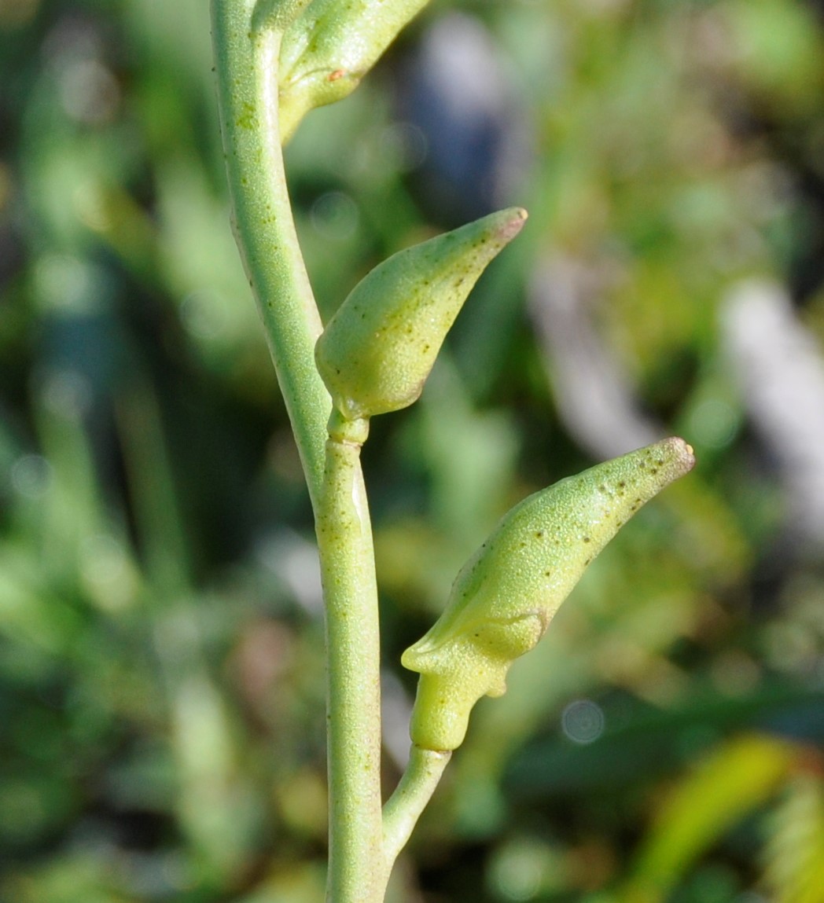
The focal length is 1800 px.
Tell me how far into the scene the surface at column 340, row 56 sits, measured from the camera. 98mm
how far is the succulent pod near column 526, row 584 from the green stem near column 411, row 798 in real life 13mm
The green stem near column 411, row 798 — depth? 91mm
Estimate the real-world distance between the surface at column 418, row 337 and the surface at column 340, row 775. 22mm
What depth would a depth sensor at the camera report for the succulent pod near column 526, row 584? 90mm
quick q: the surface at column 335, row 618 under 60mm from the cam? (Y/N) N
